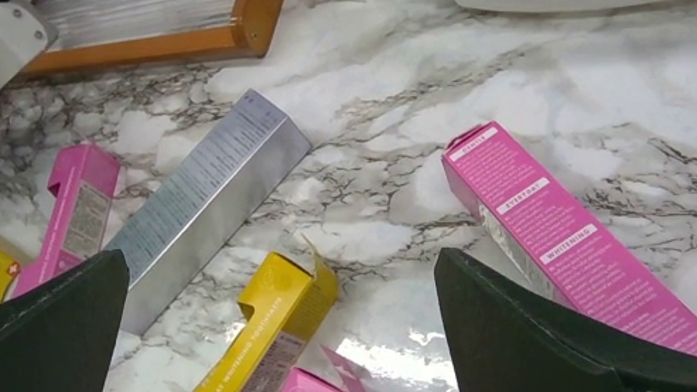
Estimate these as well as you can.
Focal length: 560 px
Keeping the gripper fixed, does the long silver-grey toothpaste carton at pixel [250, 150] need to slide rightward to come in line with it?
yes
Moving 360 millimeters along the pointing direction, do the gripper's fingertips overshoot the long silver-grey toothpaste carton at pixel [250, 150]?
yes
